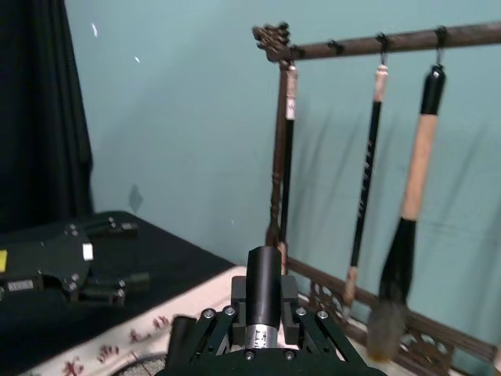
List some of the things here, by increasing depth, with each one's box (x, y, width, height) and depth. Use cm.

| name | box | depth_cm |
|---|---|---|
| calligraphy brush | [342, 34, 45, 288] | 24.2 |
| calligraphy brush | [366, 60, 79, 303] | 25.8 |
| calligraphy brush | [278, 63, 19, 212] | 28.9 |
| black curtain | [0, 0, 92, 233] | 80.3 |

